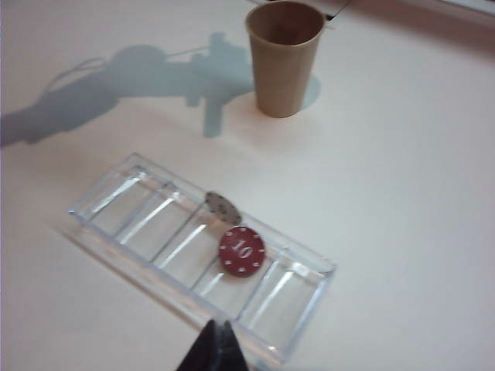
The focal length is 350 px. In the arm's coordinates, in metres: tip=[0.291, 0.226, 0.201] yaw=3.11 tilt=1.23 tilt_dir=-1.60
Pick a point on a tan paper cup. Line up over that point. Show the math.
Tan paper cup: at (285, 62)
Spot straight below the gripper: below the picture
Error right in the picture ~ 0.036 m
Error up in the picture ~ 0.269 m
Picture right, in the arm's axes = (cos(yaw), sin(yaw)) = (cos(3.11), sin(3.11)) = (-1.000, 0.032)
Picture up, in the arm's axes = (-sin(yaw), cos(yaw)) = (-0.032, -1.000)
Move = error right * picture right + error up * picture up = 0.036 * (-1.000, 0.032) + 0.269 * (-0.032, -1.000) = (-0.045, -0.268) m
Goal = tip + move = (0.291, 0.226) + (-0.045, -0.268) = (0.246, -0.042) m
Distance to move = sqrt((-0.045)**2 + (-0.268)**2) = 0.272 m
Already lined up (within 0.02 m)? 0.272 >= 0.02, so no
